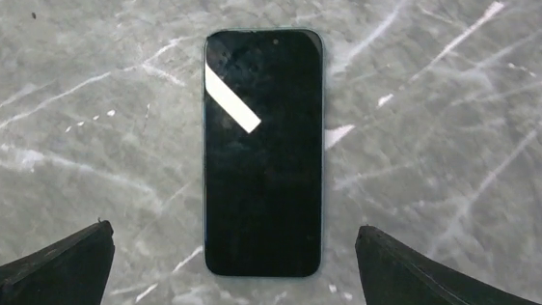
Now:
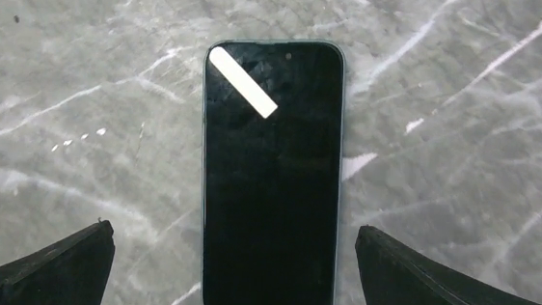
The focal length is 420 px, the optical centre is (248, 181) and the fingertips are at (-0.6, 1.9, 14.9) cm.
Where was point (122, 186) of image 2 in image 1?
[131, 161]
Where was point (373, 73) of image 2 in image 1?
[348, 56]
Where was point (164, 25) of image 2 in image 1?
[166, 19]
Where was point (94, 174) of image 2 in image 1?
[104, 151]
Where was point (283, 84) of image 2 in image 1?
[271, 66]
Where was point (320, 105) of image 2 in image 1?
[304, 83]
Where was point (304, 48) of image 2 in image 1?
[288, 35]
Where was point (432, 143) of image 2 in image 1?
[401, 115]
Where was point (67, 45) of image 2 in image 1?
[79, 38]
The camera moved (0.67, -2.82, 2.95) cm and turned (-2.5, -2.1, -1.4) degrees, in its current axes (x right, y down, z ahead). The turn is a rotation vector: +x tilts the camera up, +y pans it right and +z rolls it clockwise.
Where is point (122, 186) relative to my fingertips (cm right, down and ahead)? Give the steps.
Match in image 1: (131, 161)
Lens distortion: small
With the camera's turn undone = (131, 161) rotated by (2.5, 2.1, 1.4) degrees = (148, 140)
Shift in y = 140 - 186 = -46 px
Pixels from centre = 140 - 181 = -41 px
Depth = (focal length · move down - pixels from centre · move ahead) / shift = (420 · (-2.82) - (-41) · 2.95) / (-46) = (-1184.4 - (-120.95)) / (-46) = -1063.45 / (-46) = 23.1 cm
Right of the camera = (x - centre x) · depth / focal length = (122 - 248) · 23.1 / 420 = -6.9 cm
Down from the camera = (y - centre y) · depth / focal length = (186 - 181) · 23.1 / 420 = 0.3 cm
Offset = (right, down, depth) - fingertips = (-6.9, 0.3, 23.1) - (-0.6, 1.9, 14.9) = (-6.3, -1.6, 8.2) cm
Between the fingers? no
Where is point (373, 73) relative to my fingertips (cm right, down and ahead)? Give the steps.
Match in image 1: (348, 56)
Lens distortion: small
With the camera's turn undone = (348, 56) rotated by (2.5, 2.1, 1.4) degrees = (369, 37)
Shift in y = 37 - 73 = -36 px
Pixels from centre = 37 - 181 = -144 px
Depth = (focal length · move down - pixels from centre · move ahead) / shift = (420 · (-2.82) - (-144) · 2.95) / (-36) = (-1184.4 - (-424.8)) / (-36) = -759.6 / (-36) = 21.1 cm
Right of the camera = (x - centre x) · depth / focal length = (373 - 248) · 21.1 / 420 = 6.3 cm
Down from the camera = (y - centre y) · depth / focal length = (73 - 181) · 21.1 / 420 = -5.4 cm
Offset = (right, down, depth) - fingertips = (6.3, -5.4, 21.1) - (-0.6, 1.9, 14.9) = (6.9, -7.3, 6.2) cm
Between the fingers? no
